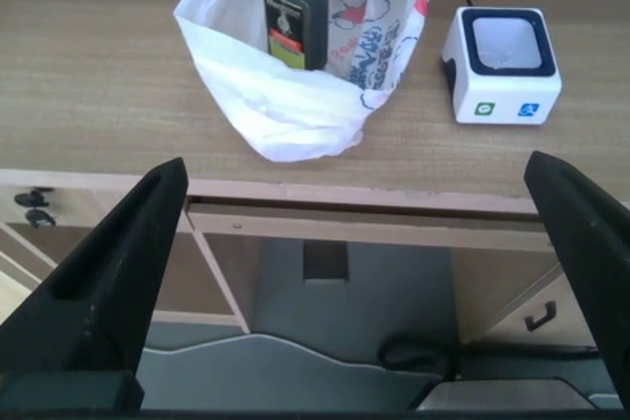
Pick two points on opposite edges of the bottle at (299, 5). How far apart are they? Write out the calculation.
Physical size ~ 6.3 cm
Edge pixels: (264, 8), (327, 4)
Apparent size = sqrt((327 - 264)**2 + (8 - 4)**2) = 63 px
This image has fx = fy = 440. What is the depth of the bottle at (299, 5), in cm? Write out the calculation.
Distance from the camera = focal length * physical size / apparent size = 440 * 6.3 / 63 = 44.0 cm
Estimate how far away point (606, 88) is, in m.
0.489
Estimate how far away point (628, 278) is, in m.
0.085
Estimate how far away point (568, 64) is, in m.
0.509
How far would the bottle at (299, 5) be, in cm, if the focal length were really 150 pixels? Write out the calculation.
Distance from the camera = focal length * physical size / apparent size = 150 * 6.3 / 63 = 15.0 cm
